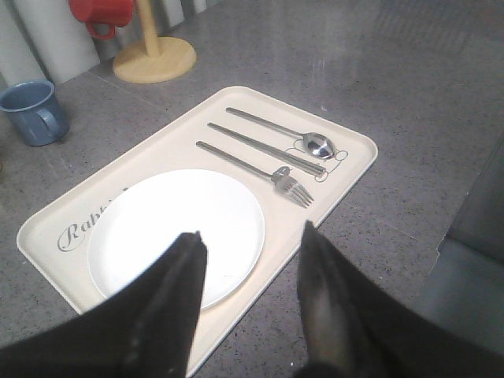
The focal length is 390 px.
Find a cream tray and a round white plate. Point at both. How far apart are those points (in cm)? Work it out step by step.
Cream tray: pixel (53, 238), depth ≈ 43.2 cm
Round white plate: pixel (174, 202), depth ≈ 45.5 cm
Difference in the image plane ≈ 13.5 cm
Depth difference = 45.5 - 43.2 = 2.3 cm
Total distance = √(difference in the image plane² + depth difference²) = √(13.5² + 2.3²) = 13.7 cm
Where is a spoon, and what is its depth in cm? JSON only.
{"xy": [317, 145], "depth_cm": 51.5}
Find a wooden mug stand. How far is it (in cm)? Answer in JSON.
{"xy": [154, 59], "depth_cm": 69.2}
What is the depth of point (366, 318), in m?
0.08
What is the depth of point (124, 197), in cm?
44.5
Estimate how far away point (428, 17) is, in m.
0.77
